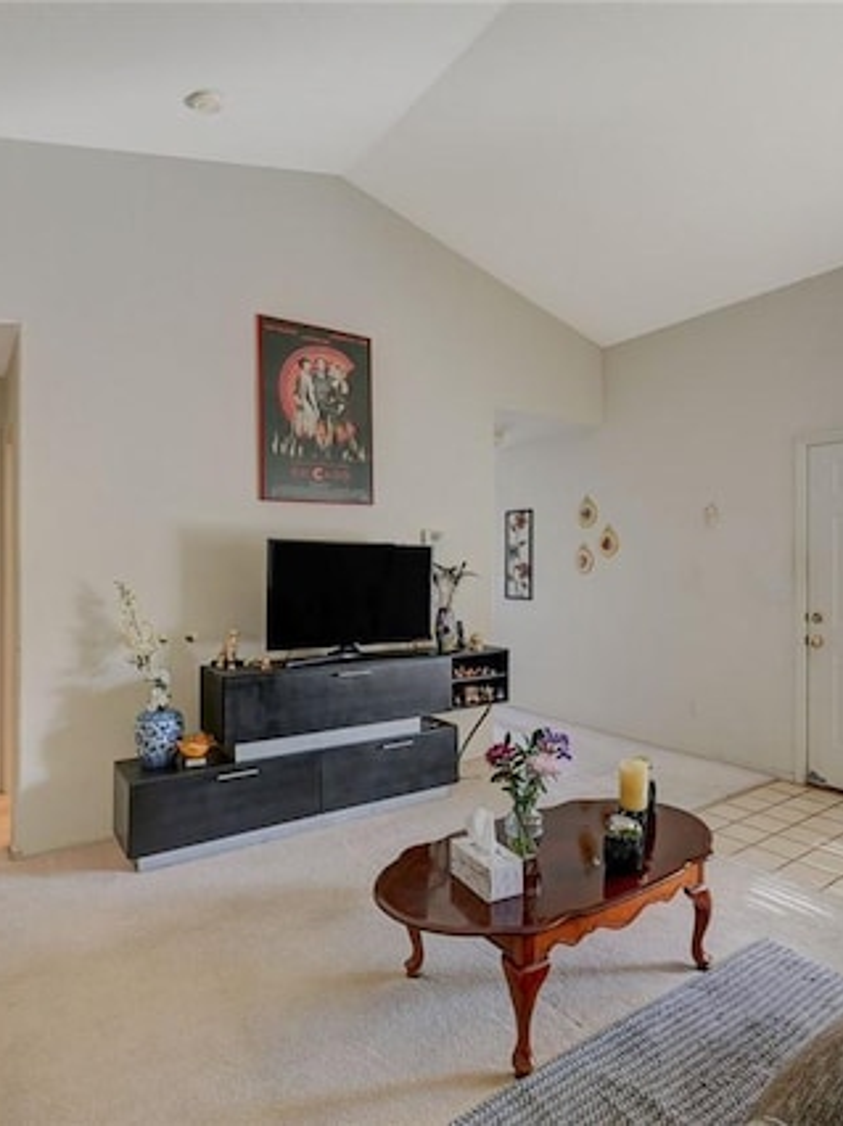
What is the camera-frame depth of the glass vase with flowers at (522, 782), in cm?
219.7
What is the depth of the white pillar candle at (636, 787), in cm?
241.6
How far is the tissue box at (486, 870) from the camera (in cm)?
202.4
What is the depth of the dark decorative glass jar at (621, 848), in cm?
219.1
